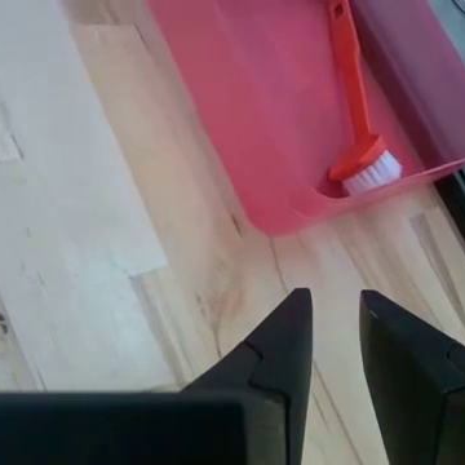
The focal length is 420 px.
the red bin at <258, 129> range from camera (mm) = 214
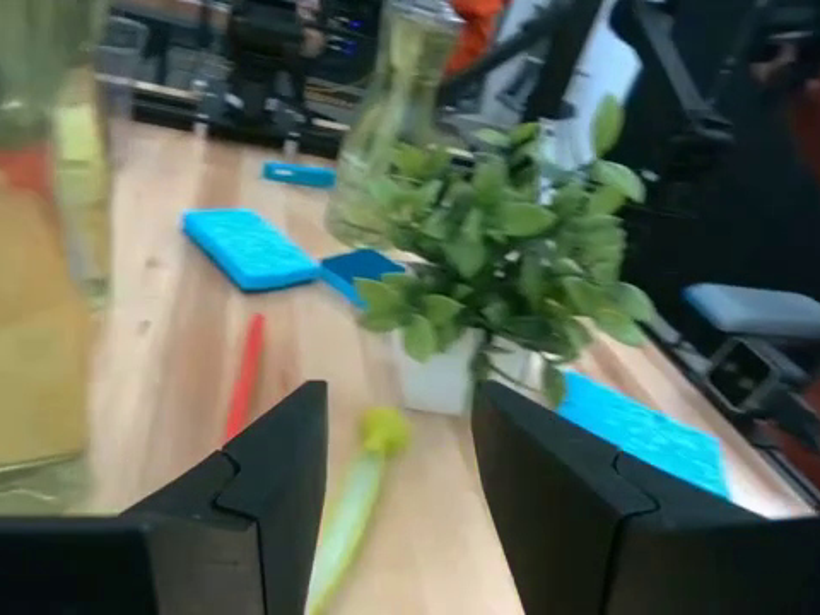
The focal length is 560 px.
the yellow brush at <359, 497> range from camera (mm) = 255
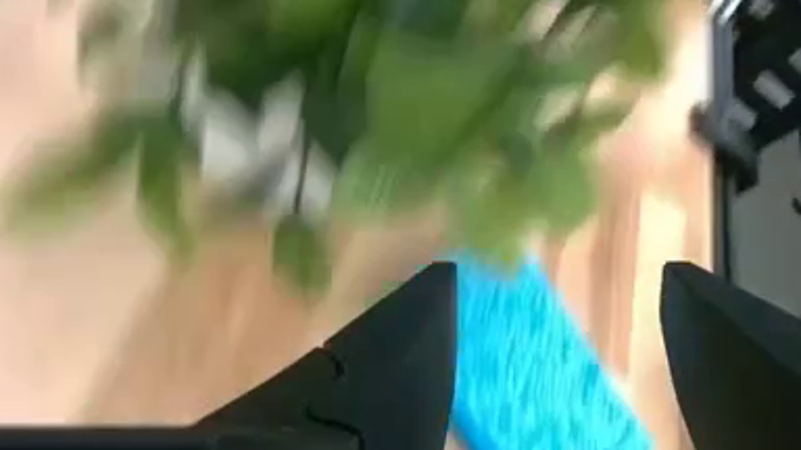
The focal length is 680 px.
the sponge at <551, 411> range from camera (mm) = 232
